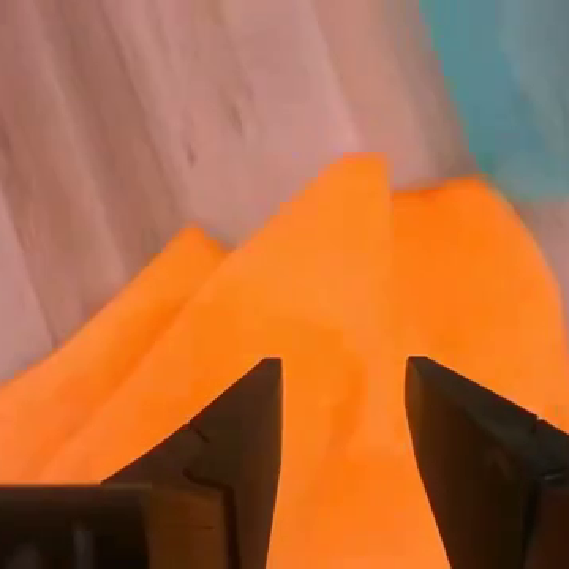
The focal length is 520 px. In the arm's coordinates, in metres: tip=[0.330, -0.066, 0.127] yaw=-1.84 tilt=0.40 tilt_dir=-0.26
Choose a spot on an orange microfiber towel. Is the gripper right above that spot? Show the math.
Orange microfiber towel: at (378, 278)
Going straight down, the gripper lands at: (316, 337)
Offset right in the picture ≈ 0.030 m
Offset up in the picture ≈ 0.028 m
Picture right, in the arm's axes = (cos(yaw), sin(yaw)) = (cos(-1.84), sin(-1.84)) = (-0.266, -0.964)
Picture up, in the arm's axes = (-sin(yaw), cos(yaw)) = (0.964, -0.266)
Move = offset right × picture right + offset up × picture up = 0.030 × (-0.266, -0.964) + 0.028 × (0.964, -0.266) = (0.019, -0.036) m
Goal = tip + move = (0.330, -0.066) + (0.019, -0.036) = (0.349, -0.102) m
Distance to move = √(0.019² + (-0.036)²) = 0.041 m
Lined up (within 0.02 m)? 0.041 ≥ 0.02, so no
